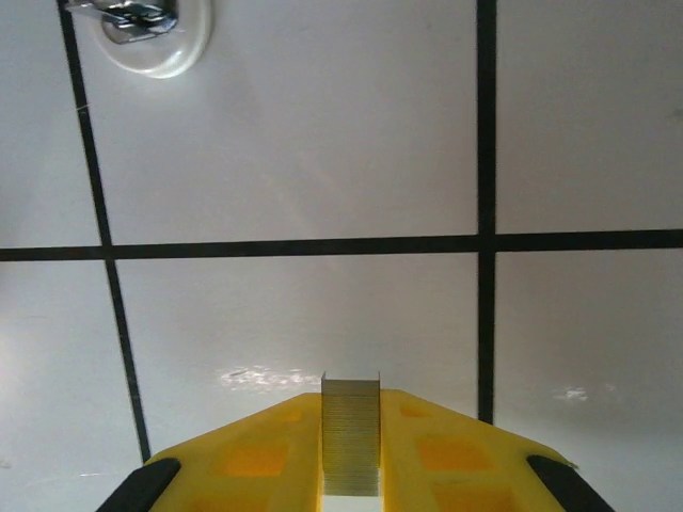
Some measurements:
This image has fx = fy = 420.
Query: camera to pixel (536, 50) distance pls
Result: 8.3 cm
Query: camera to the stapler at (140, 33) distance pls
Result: 9.1 cm
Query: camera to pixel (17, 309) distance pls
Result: 13.0 cm
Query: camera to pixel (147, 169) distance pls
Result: 10.9 cm
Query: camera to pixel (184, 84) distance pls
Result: 10.1 cm
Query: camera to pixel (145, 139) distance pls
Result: 10.7 cm
